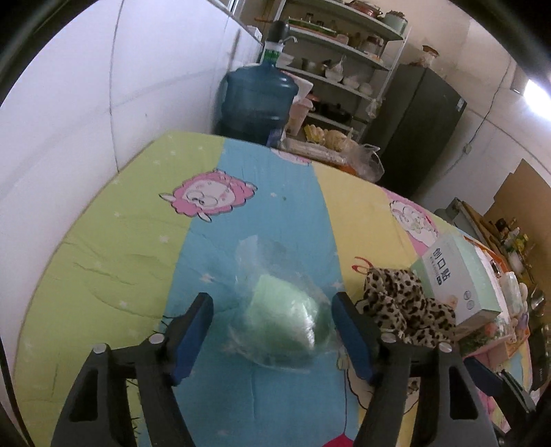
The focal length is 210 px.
> For this image, determine the depth of the spot at (346, 102). Roughly is fine.
about 1574 mm
> How far does the spot at (378, 85) lie from the point of view of this shot? Roughly is fine.
about 1265 mm
> Based on this photo, what's the distance between the spot at (283, 397) and the spot at (346, 102)? Roughly is fine.
about 2127 mm
> how far the spot at (142, 290) from the spot at (150, 320)
Roughly is fine.
about 23 mm
